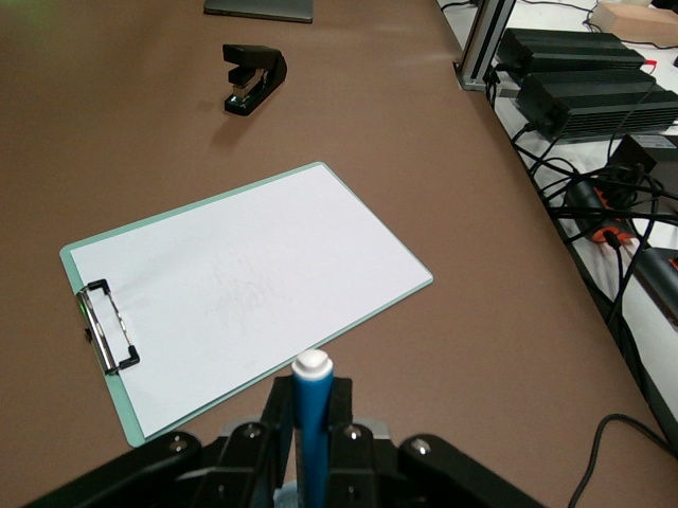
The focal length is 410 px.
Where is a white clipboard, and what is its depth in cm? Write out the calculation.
Position in the image: (239, 286)
Endpoints: (95, 348), (394, 235)
Size in pixels = √((394 − 95)² + (348 − 235)²) = 320 px
Physical size ≈ 30.8 cm
Distance from the camera = focal length × physical size ÷ size in pixels = 410 × 30.8 ÷ 320 = 39.5 cm
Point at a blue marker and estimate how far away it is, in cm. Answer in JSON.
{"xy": [311, 422], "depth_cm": 14.6}
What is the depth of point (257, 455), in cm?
10.8
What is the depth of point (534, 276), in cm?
45.2
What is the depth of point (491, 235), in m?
0.49
